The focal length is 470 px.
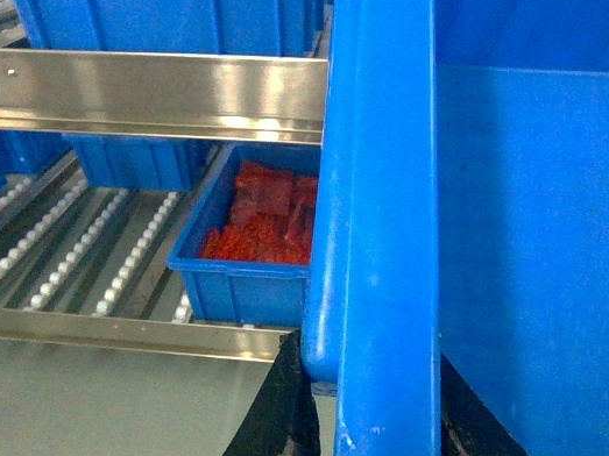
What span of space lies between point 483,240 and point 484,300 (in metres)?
0.033

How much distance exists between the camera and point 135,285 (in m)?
1.021

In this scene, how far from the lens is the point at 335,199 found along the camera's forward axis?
0.272 feet

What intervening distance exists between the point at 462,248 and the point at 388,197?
0.576ft

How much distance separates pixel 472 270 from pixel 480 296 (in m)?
0.014

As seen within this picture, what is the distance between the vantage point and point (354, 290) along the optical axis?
0.073 metres

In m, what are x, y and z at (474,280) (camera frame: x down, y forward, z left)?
(0.027, 0.232, -0.085)

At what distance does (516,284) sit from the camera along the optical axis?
23.2 cm

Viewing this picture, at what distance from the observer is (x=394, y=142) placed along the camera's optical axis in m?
0.082

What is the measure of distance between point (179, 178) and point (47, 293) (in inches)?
16.63

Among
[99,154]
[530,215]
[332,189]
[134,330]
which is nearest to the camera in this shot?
[332,189]

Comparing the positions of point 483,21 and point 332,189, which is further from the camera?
point 483,21

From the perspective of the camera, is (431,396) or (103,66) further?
(103,66)

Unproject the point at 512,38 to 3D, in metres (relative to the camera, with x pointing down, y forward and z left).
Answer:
(-0.109, 0.269, -0.120)

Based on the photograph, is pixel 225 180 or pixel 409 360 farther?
pixel 225 180

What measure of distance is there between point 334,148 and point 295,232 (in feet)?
3.052

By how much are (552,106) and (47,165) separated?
55.52 inches

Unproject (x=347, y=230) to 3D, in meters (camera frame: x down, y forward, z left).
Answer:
(0.000, 0.078, -0.007)

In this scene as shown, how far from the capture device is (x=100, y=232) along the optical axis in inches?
45.90

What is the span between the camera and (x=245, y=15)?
478mm

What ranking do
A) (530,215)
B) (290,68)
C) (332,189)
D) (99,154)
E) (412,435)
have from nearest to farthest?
(412,435) → (332,189) → (530,215) → (290,68) → (99,154)

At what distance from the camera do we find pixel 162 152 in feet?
3.971

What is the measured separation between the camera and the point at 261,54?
0.508 m
